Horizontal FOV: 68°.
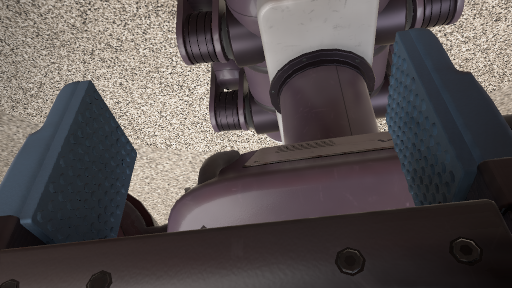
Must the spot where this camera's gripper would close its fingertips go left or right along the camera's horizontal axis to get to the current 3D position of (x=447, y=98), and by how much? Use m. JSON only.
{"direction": "right", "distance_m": 0.048}

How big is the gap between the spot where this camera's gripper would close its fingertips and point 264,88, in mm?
655

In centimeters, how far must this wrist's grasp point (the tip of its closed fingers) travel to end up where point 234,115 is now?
74.0

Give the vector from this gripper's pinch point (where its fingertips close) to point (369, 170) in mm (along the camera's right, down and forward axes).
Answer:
(77, 32, 118)

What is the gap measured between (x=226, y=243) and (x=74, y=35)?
4.783 ft

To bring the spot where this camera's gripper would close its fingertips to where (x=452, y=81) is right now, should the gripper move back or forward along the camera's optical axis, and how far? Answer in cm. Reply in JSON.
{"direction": "back", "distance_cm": 3.8}

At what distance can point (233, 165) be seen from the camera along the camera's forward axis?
0.339 m

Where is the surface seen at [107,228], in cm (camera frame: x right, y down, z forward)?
(-4.7, 2.7, 11.9)

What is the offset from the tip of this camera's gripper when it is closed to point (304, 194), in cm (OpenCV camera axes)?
(3.5, 4.8, 12.2)

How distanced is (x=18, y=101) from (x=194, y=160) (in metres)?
0.835

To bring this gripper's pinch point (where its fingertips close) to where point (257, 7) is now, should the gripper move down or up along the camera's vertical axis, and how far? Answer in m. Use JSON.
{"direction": "up", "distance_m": 0.198}

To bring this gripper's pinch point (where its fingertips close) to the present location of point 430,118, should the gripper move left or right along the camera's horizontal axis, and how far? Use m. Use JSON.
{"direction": "right", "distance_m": 0.045}

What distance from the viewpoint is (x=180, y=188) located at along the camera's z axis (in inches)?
89.00

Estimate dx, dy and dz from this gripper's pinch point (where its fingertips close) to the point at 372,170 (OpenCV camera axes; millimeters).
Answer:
(79, 32, 118)

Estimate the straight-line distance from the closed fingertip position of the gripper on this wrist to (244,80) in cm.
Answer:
77.2

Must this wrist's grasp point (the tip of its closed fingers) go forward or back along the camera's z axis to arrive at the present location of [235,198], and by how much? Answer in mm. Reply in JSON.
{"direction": "forward", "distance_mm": 127}

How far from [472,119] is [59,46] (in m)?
1.520

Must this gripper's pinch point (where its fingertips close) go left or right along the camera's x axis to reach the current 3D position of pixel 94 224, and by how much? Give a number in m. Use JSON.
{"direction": "left", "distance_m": 0.045}

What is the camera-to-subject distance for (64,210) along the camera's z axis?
99mm

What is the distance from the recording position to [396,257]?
6.0cm
